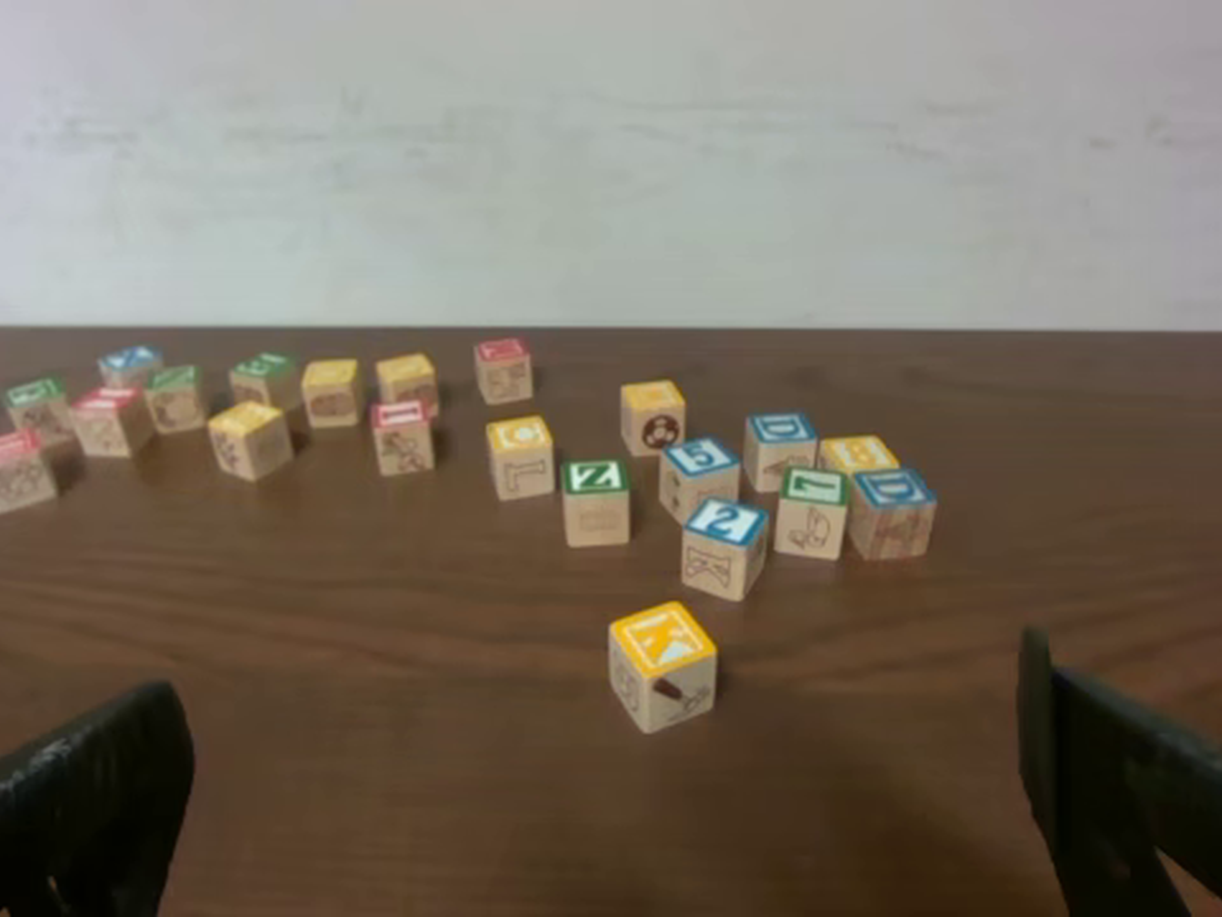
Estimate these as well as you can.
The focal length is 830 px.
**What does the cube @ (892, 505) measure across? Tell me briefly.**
3.5 cm or so.

